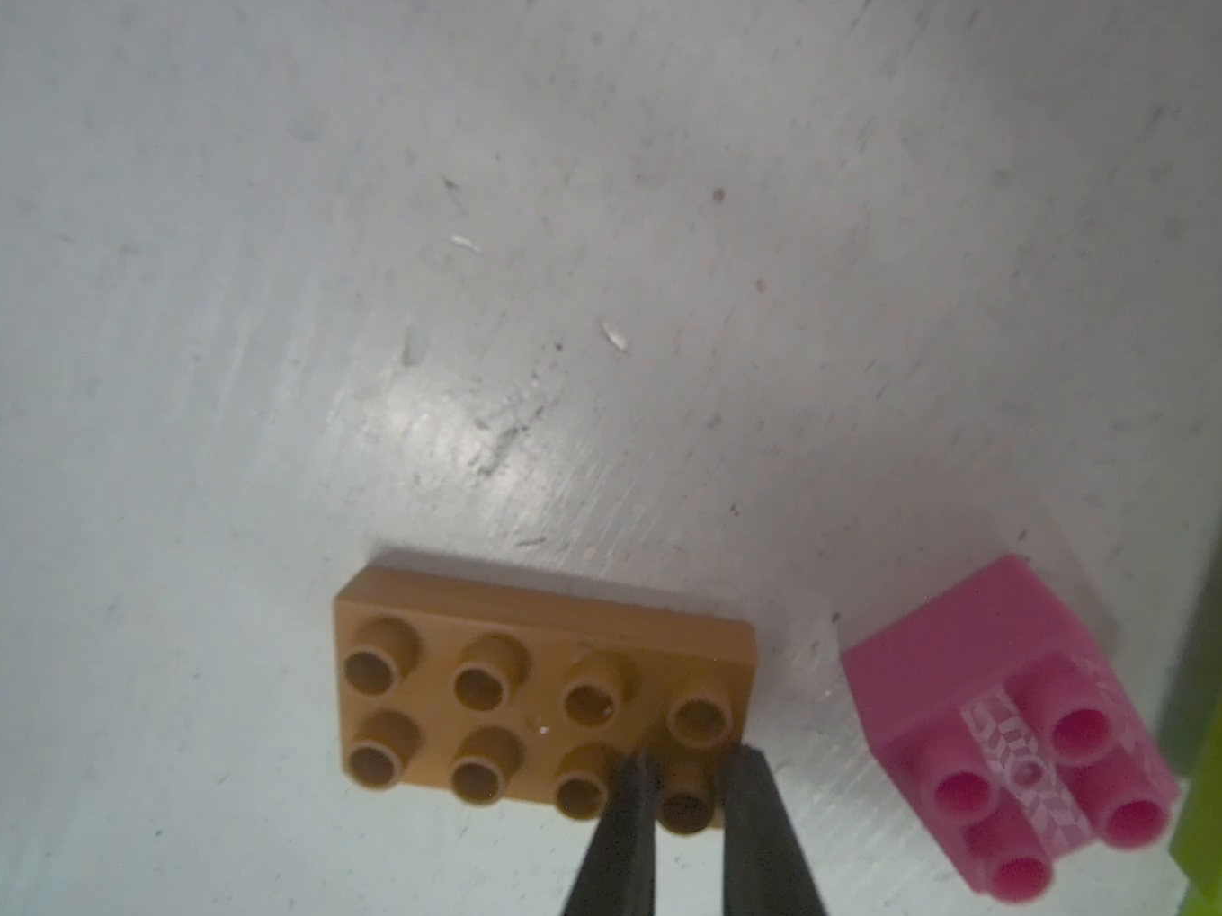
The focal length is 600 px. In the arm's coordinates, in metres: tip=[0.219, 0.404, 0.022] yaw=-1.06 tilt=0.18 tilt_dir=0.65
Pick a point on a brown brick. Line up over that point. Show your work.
Brown brick: pixel (527, 702)
Where the gripper would land: (661, 770)
Error right in the picture ≈ -0.020 m
Error up in the picture ≈ 0.011 m
Picture right, in the arm's axes = (cos(yaw), sin(yaw)) = (cos(-1.06), sin(-1.06)) = (0.489, -0.872)
Picture up, in the arm's axes = (-sin(yaw), cos(yaw)) = (0.872, 0.489)
Move = error right · picture right + error up · picture up = -0.020 · (0.489, -0.872) + 0.011 · (0.872, 0.489) = (0.000, 0.023) m
Target = tip + move = (0.219, 0.404) + (0.000, 0.023) = (0.219, 0.427) m
Length of the move = √(0.000² + 0.023²) = 0.023 m
Already lined up (within 0.02 m)? 0.023 ≥ 0.02, so no
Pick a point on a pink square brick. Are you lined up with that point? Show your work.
Pink square brick: pixel (1003, 730)
Where the gripper would land: (661, 770)
Error right in the picture ≈ 0.045 m
Error up in the picture ≈ 0.016 m
Picture right, in the arm's axes = (cos(yaw), sin(yaw)) = (cos(-1.06), sin(-1.06)) = (0.489, -0.872)
Picture up, in the arm's axes = (-sin(yaw), cos(yaw)) = (0.872, 0.489)
Move = error right · picture right + error up · picture up = 0.045 · (0.489, -0.872) + 0.016 · (0.872, 0.489) = (0.036, -0.031) m
Target = tip + move = (0.219, 0.404) + (0.036, -0.031) = (0.255, 0.373) m
Length of the move = √(0.036² + (-0.031)²) = 0.048 m
Lined up (within 0.02 m)? 0.048 ≥ 0.02, so no
